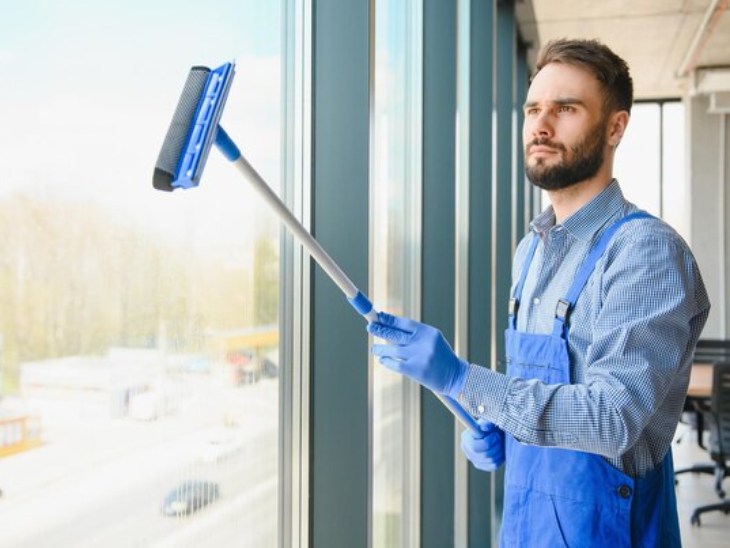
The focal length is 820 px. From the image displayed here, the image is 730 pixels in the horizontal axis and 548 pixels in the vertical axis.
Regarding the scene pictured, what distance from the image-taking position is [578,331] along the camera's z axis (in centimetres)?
139

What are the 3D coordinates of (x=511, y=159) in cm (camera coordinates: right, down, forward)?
(91, -71, 513)

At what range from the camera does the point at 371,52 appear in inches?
61.4

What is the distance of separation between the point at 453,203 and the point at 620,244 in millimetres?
1438

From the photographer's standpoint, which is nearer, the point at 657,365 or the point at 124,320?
the point at 124,320

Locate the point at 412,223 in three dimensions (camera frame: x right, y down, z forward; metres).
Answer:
(0.15, -0.16, 2.60)

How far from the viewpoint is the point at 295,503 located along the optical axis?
1513mm

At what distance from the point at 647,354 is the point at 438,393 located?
1.14ft

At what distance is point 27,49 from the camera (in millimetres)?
767

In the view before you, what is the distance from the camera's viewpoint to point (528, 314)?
1.59 m

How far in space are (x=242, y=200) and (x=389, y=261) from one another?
1103mm

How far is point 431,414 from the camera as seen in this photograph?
8.58 ft

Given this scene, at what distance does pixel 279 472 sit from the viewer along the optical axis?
1450 mm

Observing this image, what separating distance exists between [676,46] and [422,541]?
5.53m

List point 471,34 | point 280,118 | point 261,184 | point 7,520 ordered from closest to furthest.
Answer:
point 7,520
point 261,184
point 280,118
point 471,34

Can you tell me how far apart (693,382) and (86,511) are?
5.04 meters

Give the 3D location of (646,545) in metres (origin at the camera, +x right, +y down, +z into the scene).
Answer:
(0.47, 0.45, 1.37)

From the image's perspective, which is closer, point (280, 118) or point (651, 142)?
point (280, 118)

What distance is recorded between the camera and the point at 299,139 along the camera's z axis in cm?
153

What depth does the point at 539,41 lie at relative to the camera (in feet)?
21.1

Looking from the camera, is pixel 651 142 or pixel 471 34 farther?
pixel 651 142

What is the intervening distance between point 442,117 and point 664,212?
6416 millimetres

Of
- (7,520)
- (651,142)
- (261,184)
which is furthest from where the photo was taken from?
(651,142)
